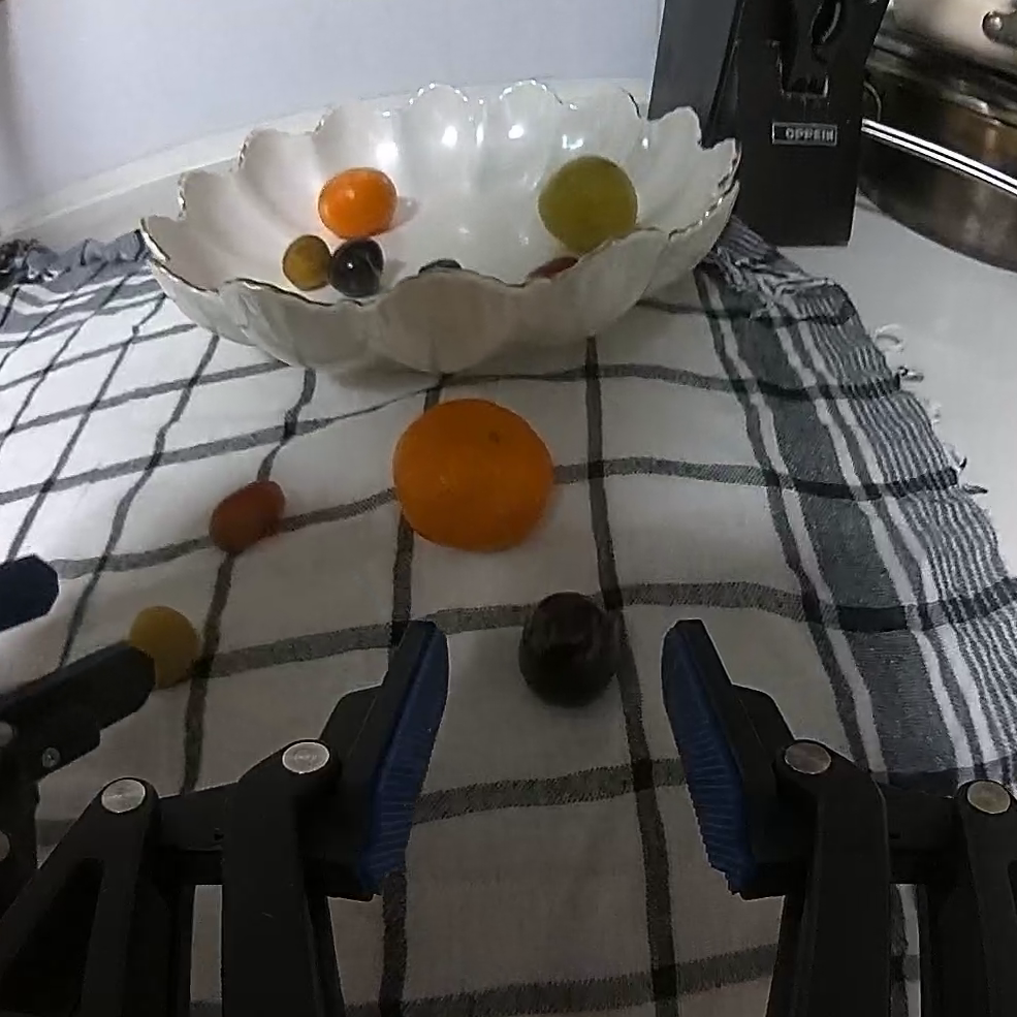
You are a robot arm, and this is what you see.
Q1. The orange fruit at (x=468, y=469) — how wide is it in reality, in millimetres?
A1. 47 mm

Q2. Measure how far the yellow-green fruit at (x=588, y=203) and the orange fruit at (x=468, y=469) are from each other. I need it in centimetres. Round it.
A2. 17 cm

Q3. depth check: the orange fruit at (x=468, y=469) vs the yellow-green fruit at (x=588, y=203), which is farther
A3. the yellow-green fruit

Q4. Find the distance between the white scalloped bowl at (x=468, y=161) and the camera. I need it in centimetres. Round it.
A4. 37 cm

